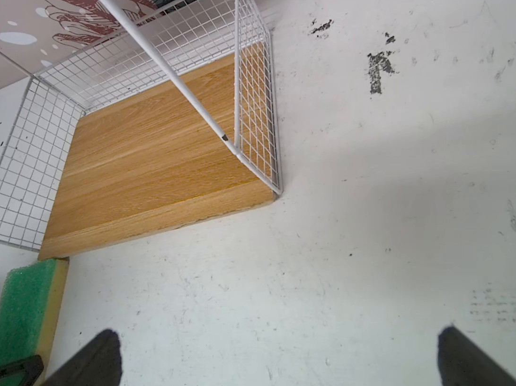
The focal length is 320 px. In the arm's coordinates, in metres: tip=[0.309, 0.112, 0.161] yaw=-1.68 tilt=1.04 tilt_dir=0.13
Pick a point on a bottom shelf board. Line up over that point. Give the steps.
Bottom shelf board: at (152, 175)
Spot straight below the gripper: (359, 350)
Gap right in the image ~ -0.196 m
Gap up in the image ~ 0.158 m
Image right, in the arm's axes = (cos(yaw), sin(yaw)) = (cos(-1.68), sin(-1.68)) = (-0.109, -0.994)
Image up, in the arm's axes = (-sin(yaw), cos(yaw)) = (0.994, -0.109)
Move = gap right * image right + gap up * image up = -0.196 * (-0.109, -0.994) + 0.158 * (0.994, -0.109) = (0.178, 0.178) m
Target = tip + move = (0.309, 0.112) + (0.178, 0.178) = (0.487, 0.290) m
Distance to move = sqrt(0.178**2 + 0.178**2) = 0.252 m
Already lined up (within 0.02 m)? 0.252 >= 0.02, so no
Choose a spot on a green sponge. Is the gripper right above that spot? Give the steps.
Green sponge: at (35, 285)
Spot straight below the gripper: (359, 350)
Gap right in the image ~ -0.328 m
Gap up in the image ~ 0.061 m
Image right, in the arm's axes = (cos(yaw), sin(yaw)) = (cos(-1.68), sin(-1.68)) = (-0.109, -0.994)
Image up, in the arm's axes = (-sin(yaw), cos(yaw)) = (0.994, -0.109)
Move = gap right * image right + gap up * image up = -0.328 * (-0.109, -0.994) + 0.061 * (0.994, -0.109) = (0.096, 0.319) m
Target = tip + move = (0.309, 0.112) + (0.096, 0.319) = (0.405, 0.431) m
Distance to move = sqrt(0.096**2 + 0.319**2) = 0.333 m
Lined up (within 0.02 m)? 0.333 >= 0.02, so no
